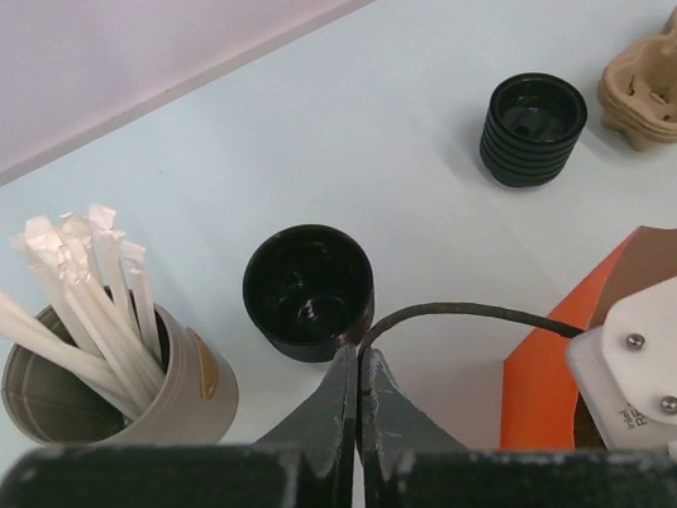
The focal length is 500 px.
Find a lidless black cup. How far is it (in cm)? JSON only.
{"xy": [308, 289], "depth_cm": 41.0}
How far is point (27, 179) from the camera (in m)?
0.538
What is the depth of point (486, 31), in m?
0.594
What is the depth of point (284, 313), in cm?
40.1
